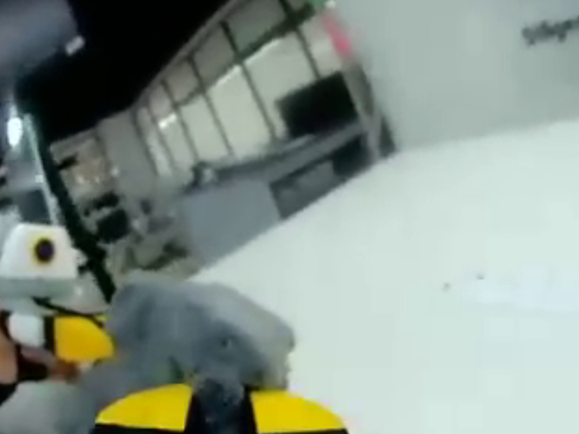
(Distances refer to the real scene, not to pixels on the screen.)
**Question:** What is the distance between pixel (244, 32) and pixel (336, 311), measured point to point? Reply in plain English.
**Answer:** In the real scene, pixel (244, 32) and pixel (336, 311) are separated by 4.29 m, point to point.

**Question:** how far away is pixel (23, 77) from the camera in this shot
Reply in plain English.
**Answer:** Seen from the camera, pixel (23, 77) lies at a depth of 0.51 m.

**Question:** Farther one, pixel (336, 311) or pixel (172, 49)? Reply in plain English.
**Answer:** Depth comparison of pixel (336, 311) and pixel (172, 49): the farther is pixel (172, 49).

